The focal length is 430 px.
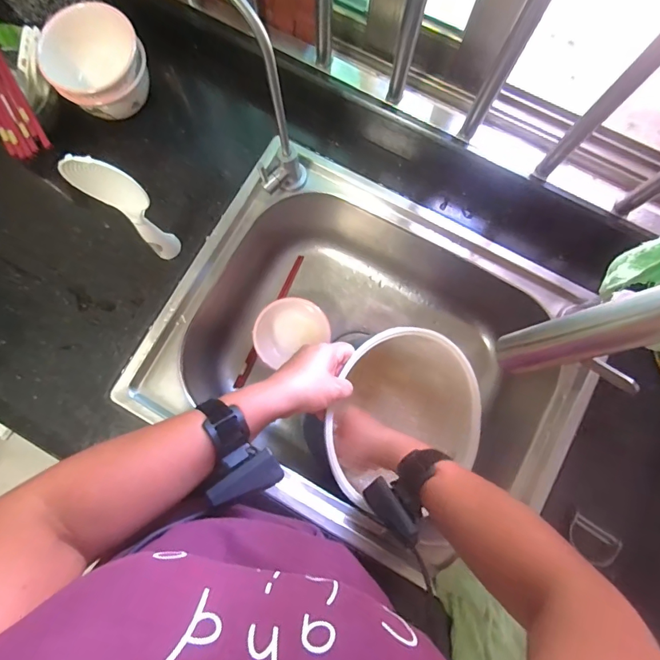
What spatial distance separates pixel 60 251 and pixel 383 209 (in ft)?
1.376

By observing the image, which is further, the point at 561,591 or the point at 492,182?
the point at 492,182

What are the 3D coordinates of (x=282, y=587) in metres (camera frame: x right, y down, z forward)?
(-0.027, 0.141, 0.240)

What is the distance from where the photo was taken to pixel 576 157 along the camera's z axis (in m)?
0.549

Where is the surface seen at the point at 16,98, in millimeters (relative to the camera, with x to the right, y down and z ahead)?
(-378, -279, 494)

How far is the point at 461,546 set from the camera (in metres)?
0.403

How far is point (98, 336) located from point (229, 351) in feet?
0.658

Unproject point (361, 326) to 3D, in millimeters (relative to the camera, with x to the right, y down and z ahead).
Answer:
(52, -8, 728)

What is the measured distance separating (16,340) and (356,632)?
0.507 metres

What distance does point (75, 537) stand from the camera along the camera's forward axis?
308mm

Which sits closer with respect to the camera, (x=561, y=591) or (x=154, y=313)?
(x=561, y=591)

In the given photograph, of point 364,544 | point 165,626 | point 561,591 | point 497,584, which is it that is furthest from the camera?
point 364,544

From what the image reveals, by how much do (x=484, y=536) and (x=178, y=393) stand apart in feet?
1.203

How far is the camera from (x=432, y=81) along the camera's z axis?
546 millimetres

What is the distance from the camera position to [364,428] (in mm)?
519

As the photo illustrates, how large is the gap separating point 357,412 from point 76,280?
1.266 feet

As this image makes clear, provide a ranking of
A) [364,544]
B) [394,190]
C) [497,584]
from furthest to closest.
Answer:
[394,190] > [364,544] > [497,584]

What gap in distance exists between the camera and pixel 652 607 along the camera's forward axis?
0.457 m

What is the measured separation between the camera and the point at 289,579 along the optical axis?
0.824 ft

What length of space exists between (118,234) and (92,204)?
0.051 meters

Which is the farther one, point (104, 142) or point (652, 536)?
point (104, 142)

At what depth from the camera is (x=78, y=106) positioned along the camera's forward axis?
52.2 cm

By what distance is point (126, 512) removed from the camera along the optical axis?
0.332 m
